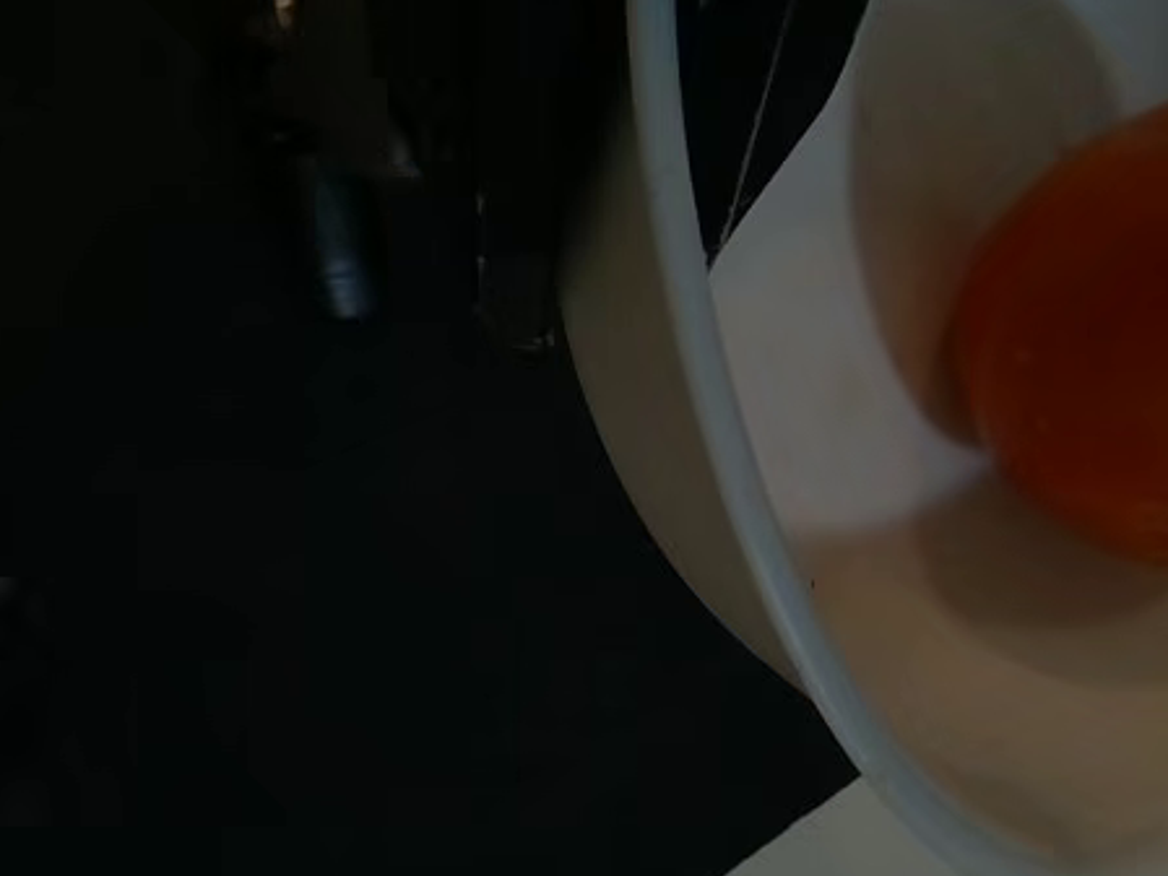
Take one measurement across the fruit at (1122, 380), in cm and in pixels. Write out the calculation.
True size ≈ 5.1 cm
Opposite edges: (1122, 126), (1122, 557)
Size in pixels = 557 − 126 = 431 px
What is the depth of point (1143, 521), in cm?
11.6
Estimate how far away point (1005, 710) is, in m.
0.116
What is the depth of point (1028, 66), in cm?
14.1
